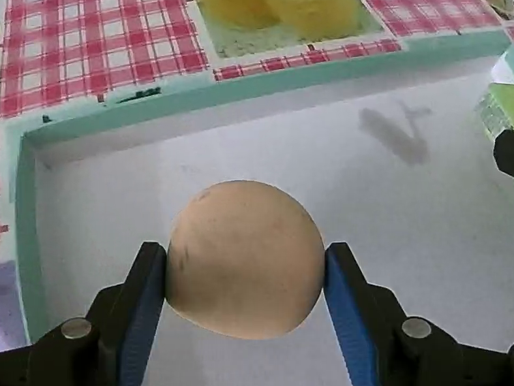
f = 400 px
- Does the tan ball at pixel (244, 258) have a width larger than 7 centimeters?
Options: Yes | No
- No
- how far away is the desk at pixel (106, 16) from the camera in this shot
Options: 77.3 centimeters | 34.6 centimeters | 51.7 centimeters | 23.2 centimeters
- 23.2 centimeters
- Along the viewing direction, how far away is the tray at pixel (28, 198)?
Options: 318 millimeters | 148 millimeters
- 148 millimeters
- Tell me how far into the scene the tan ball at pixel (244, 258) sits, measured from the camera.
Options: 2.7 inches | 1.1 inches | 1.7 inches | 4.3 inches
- 4.3 inches
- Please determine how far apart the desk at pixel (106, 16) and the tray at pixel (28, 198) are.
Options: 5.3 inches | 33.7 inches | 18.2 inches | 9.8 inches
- 5.3 inches
